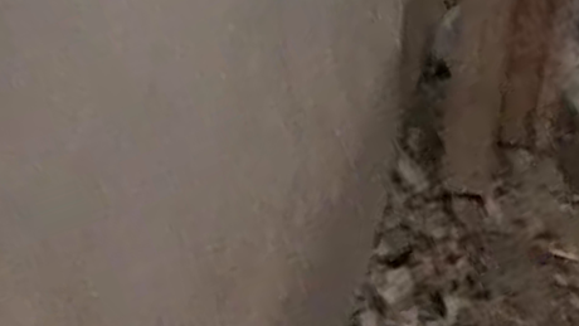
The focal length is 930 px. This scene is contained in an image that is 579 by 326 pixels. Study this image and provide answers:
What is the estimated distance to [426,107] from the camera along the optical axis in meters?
2.098

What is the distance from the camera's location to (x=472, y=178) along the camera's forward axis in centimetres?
204.8

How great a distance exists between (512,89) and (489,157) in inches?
7.32

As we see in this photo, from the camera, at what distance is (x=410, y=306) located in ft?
5.911

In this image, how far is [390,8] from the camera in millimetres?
1936

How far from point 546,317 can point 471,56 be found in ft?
2.155

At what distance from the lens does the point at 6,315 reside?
2.778ft

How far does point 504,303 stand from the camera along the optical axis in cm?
179.6

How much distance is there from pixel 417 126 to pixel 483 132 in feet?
0.524

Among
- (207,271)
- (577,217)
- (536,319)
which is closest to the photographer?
(207,271)

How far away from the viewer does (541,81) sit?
7.191ft

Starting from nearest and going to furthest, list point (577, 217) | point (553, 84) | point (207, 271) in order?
point (207, 271) < point (577, 217) < point (553, 84)

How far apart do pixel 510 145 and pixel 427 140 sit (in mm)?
198

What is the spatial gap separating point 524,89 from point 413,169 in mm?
345

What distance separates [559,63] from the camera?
221.0 centimetres

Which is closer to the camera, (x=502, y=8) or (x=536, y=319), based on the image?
(x=536, y=319)

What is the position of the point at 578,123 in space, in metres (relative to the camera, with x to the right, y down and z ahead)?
(0.659, -0.088, 2.162)

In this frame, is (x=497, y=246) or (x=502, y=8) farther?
(x=502, y=8)

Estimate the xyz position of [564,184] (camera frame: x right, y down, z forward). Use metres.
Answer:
(0.602, 0.048, 2.066)

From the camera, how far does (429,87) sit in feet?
6.912

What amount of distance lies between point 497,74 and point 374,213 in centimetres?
47.7

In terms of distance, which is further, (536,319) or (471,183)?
(471,183)

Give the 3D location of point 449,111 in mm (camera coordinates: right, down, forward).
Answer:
(360, -115, 2115)
